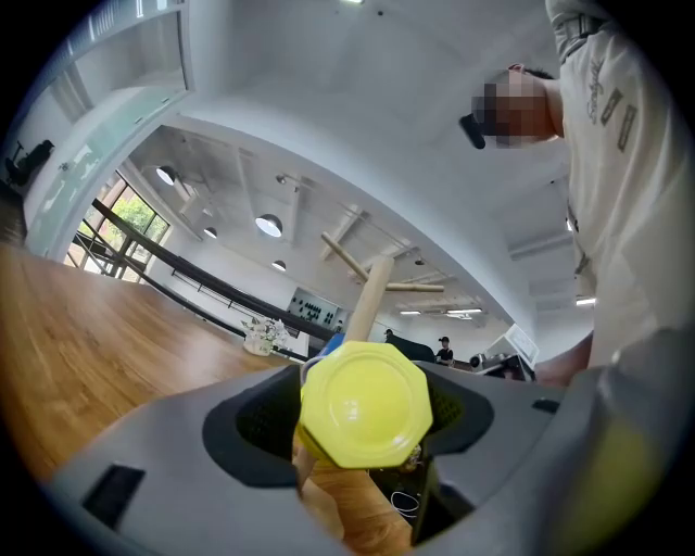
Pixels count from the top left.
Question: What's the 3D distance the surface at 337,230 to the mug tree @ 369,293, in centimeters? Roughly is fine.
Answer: My estimate is 491 cm.

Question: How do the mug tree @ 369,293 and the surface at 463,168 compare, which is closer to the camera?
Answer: It looks like the mug tree @ 369,293 is nearer.

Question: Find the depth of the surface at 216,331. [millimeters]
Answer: Around 627 mm.

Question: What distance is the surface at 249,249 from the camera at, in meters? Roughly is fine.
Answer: I'd say 6.05 m.

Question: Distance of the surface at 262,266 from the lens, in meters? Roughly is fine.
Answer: Roughly 6.38 m.

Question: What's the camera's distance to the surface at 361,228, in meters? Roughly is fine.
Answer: Roughly 4.35 m.

